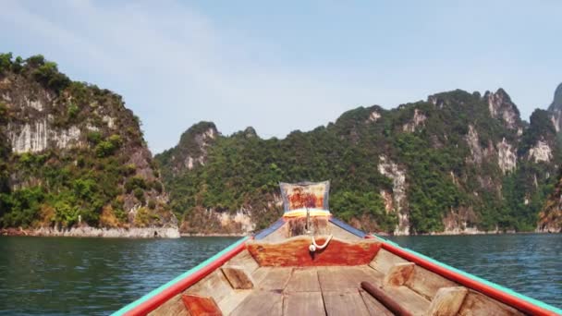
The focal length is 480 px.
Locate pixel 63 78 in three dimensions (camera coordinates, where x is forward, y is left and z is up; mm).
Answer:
(76312, 34620, 12716)

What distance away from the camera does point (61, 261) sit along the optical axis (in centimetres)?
2538

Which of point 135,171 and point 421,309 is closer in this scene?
point 421,309

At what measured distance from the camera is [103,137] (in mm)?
77438

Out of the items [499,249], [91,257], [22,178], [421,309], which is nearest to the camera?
[421,309]

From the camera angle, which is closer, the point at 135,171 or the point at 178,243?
the point at 178,243

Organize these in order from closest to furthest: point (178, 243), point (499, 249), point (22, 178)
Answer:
1. point (499, 249)
2. point (178, 243)
3. point (22, 178)

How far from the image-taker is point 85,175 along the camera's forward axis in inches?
2835

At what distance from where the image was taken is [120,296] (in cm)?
1447

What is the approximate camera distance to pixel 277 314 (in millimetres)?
4109

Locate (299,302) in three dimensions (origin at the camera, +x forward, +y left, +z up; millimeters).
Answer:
(4512, -178, -1360)

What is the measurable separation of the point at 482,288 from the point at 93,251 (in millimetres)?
33772

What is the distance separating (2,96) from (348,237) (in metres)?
74.3

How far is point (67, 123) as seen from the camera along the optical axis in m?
75.1

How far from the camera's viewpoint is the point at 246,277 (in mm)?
5074

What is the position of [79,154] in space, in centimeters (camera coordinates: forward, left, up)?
(7450, 3121, 50)

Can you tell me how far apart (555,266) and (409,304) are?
2640 cm

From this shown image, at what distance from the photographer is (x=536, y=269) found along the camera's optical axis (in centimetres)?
2508

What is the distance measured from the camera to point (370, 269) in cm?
640

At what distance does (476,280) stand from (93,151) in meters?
77.9

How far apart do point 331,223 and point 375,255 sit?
493 centimetres

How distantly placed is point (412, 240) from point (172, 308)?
7658 cm

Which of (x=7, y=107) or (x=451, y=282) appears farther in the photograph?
(x=7, y=107)
